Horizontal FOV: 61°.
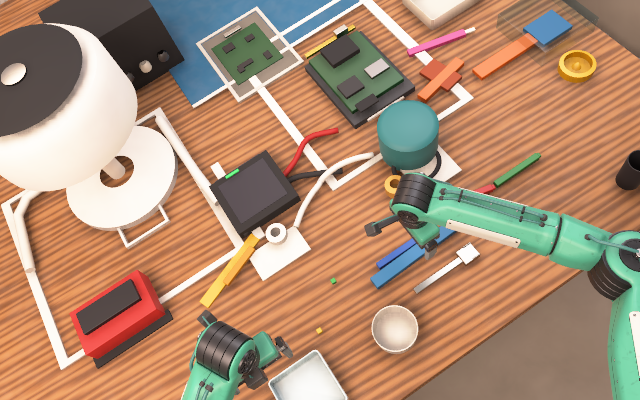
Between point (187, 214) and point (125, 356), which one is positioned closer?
point (125, 356)

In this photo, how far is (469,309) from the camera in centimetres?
120.2

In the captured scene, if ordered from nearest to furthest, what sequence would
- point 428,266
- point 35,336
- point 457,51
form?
point 428,266 → point 35,336 → point 457,51

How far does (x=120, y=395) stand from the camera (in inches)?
49.40

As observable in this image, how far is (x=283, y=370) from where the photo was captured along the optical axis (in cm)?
121.5

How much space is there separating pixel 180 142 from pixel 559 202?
99.9 cm

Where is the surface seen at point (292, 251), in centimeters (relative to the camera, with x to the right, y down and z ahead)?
(-6.8, 12.6, 132.7)

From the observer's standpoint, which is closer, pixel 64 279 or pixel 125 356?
pixel 125 356

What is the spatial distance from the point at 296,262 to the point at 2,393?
0.777 meters

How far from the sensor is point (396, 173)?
4.467 ft

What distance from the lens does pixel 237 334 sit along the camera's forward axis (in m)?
0.830

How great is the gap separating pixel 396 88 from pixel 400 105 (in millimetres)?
148

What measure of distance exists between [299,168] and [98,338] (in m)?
0.640

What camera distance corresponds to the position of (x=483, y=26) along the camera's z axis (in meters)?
1.532

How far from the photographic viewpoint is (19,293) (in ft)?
4.654

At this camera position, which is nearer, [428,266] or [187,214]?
[428,266]

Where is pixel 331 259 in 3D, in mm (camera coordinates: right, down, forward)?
(28, 144, 1309)

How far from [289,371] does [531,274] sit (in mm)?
582

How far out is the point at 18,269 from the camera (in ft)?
4.761

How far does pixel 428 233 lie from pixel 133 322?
2.342ft

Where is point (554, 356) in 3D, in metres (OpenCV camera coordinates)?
(0.794, 0.530, 1.831)

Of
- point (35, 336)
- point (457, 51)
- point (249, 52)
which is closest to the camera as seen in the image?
point (35, 336)

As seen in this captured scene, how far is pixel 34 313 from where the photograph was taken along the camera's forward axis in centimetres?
138.6
